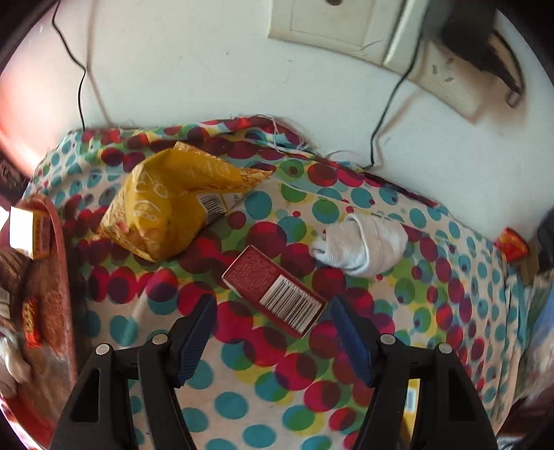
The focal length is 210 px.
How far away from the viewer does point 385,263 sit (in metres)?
0.131

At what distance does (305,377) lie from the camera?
5.02 inches

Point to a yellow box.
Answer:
[29,227]

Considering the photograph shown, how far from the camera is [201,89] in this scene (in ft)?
0.527

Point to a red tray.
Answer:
(59, 263)

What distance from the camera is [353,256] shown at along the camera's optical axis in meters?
0.131

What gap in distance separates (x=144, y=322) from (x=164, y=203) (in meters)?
0.081

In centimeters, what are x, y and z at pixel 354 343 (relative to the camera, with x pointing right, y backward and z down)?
(3.4, -7.7, 4.4)

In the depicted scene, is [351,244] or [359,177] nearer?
[351,244]

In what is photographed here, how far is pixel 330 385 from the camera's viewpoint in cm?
12.5

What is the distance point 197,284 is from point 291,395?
0.348 ft

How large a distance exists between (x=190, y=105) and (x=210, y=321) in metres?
0.208

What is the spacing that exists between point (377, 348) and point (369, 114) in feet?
0.559

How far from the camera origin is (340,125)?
165mm

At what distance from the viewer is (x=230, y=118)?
0.615 feet

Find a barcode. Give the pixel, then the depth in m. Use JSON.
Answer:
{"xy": [275, 291], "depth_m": 0.123}

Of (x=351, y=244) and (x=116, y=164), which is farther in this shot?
(x=116, y=164)

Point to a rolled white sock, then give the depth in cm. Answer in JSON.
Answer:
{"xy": [363, 244], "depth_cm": 13.3}

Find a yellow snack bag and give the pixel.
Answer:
(173, 204)

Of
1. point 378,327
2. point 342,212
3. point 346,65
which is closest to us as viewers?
point 346,65

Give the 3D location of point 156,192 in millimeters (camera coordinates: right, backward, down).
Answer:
(-67, -106, -26)

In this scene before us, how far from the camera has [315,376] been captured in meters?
0.128
